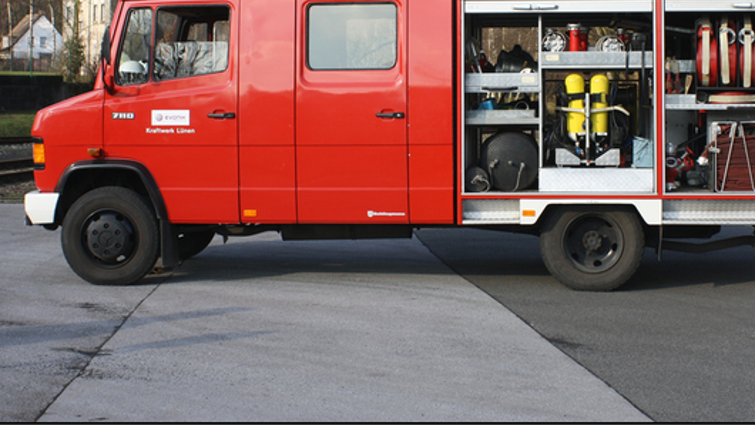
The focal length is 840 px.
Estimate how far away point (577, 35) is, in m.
7.566
